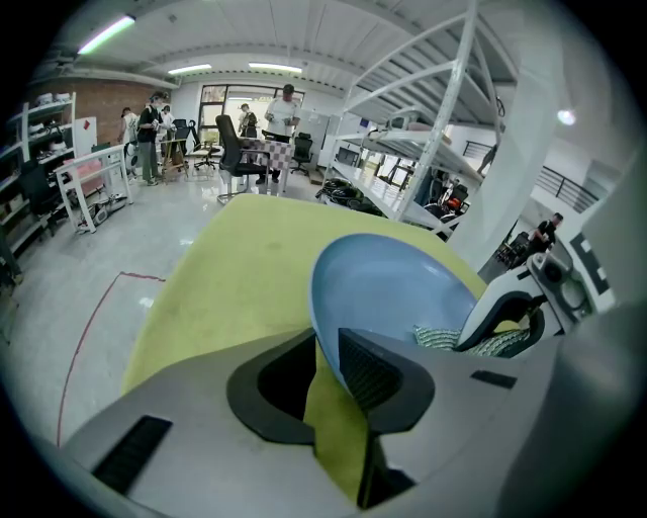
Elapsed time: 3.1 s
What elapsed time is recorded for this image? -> 3.1 s
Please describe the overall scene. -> A wide-angle view shows a bright, spacious indoor workspace with a pale, glossy floor, shelving on the left and a white metal frame structure on the right. In the foreground, grey gripper jaws with black pads are at a blue dish above a yellow-green surface, and a second gripper is near a green and white striped item. Several people stand among desks and office chairs in the background.
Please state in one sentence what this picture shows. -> The picture shows a robotic gripper holding the rim of a blue dish over a yellow-green surface, with several people and furniture in a large indoor workspace behind it.
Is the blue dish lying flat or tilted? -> Tilted.
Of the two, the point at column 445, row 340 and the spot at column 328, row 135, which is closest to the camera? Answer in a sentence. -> Pretty sure it's the point at column 445, row 340.
